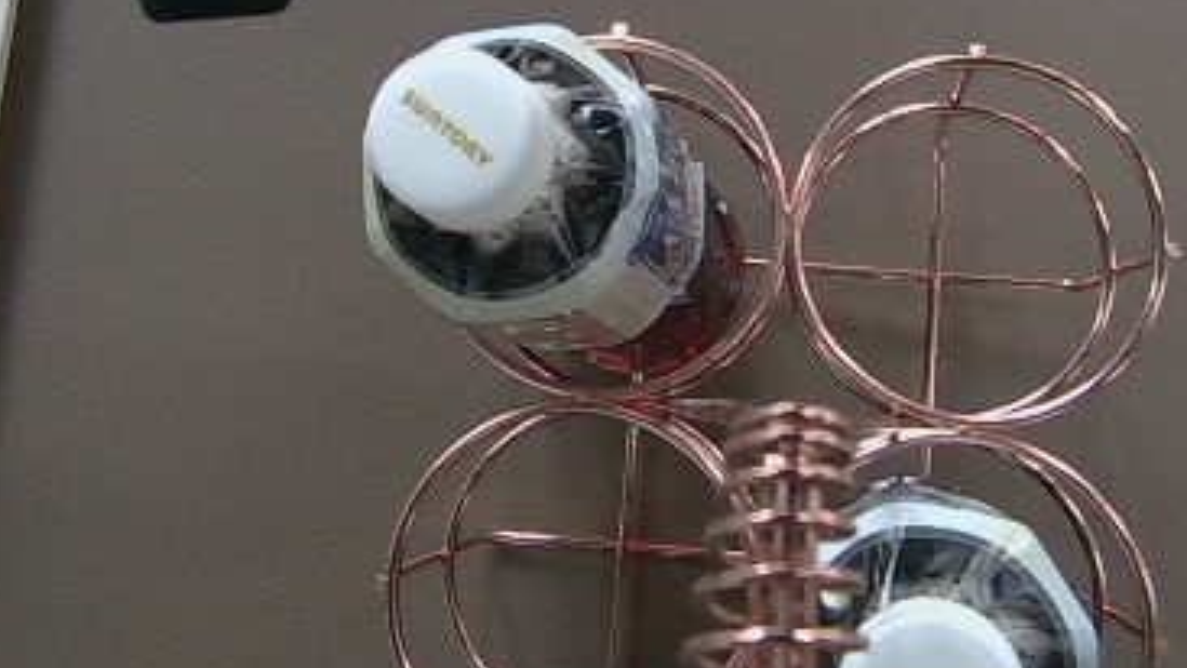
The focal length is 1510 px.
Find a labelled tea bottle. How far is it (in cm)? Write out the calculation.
Location: (536, 202)
Opposite edges: (446, 314), (652, 107)
Size in the image = √((652 - 446)² + (314 - 107)²) = 292 px
True size ≈ 5.6 cm
Depth = focal length · true size / size in the image = 1510 · 5.6 / 292 = 29.0 cm
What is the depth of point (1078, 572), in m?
0.46
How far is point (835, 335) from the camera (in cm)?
46.7
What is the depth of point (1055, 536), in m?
0.46
